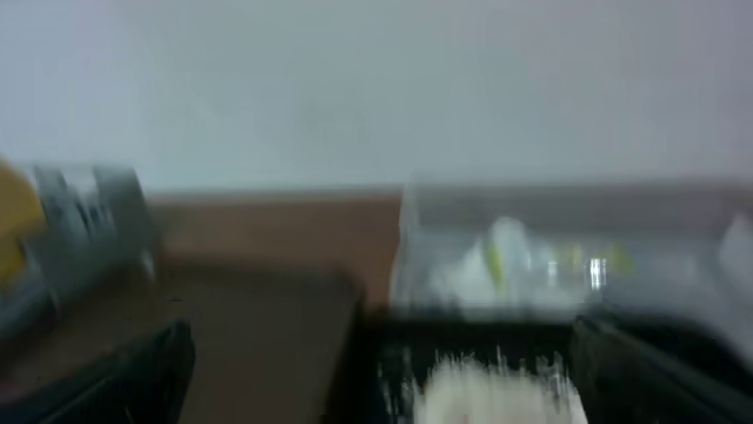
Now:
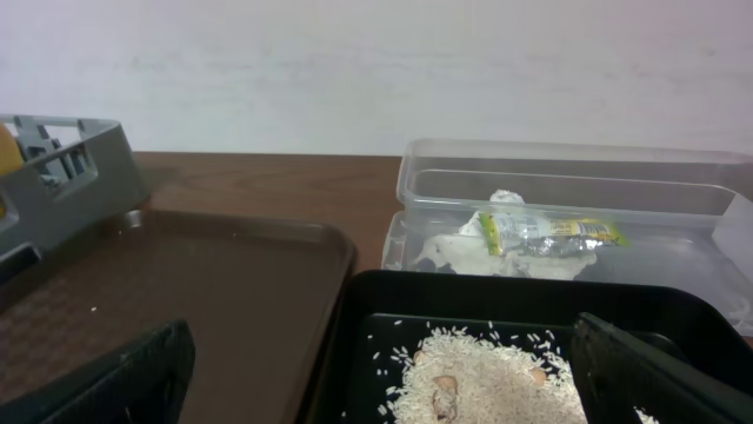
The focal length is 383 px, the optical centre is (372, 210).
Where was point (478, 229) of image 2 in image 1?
[481, 256]
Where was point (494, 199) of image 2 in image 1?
[496, 228]
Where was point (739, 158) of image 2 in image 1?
[737, 174]
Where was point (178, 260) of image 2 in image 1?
[190, 302]
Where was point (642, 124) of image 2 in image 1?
[638, 146]
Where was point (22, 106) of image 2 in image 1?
[42, 158]
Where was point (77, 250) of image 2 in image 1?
[92, 295]
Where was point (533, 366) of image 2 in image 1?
[543, 395]
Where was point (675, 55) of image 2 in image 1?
[662, 80]
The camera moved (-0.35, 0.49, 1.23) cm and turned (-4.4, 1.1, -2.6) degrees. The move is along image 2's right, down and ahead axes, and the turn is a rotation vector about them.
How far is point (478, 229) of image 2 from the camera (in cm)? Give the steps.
Same point in image 1: (481, 256)
Lens distortion: small
Corrected for the turn = (481, 256) rotated by (4.4, -1.1, 2.6) degrees = (471, 231)
Shift in x = 471 - 478 = -7 px, too small to triangulate
Depth by eye ≈ 38.0 cm
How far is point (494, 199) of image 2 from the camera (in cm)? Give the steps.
Same point in image 1: (496, 228)
Lens distortion: small
Corrected for the turn = (496, 228) rotated by (4.4, -1.1, 2.6) degrees = (488, 204)
Shift in x = 488 - 494 = -6 px, too small to triangulate
Depth by eye ≈ 38.9 cm
